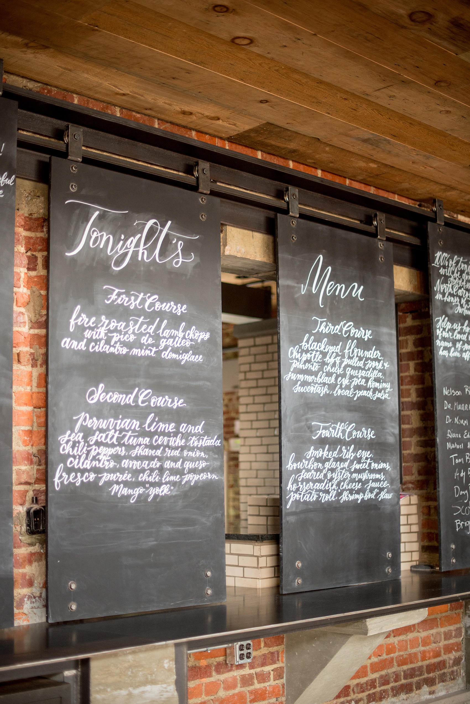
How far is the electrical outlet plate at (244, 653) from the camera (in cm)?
337.9
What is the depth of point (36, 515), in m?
2.719
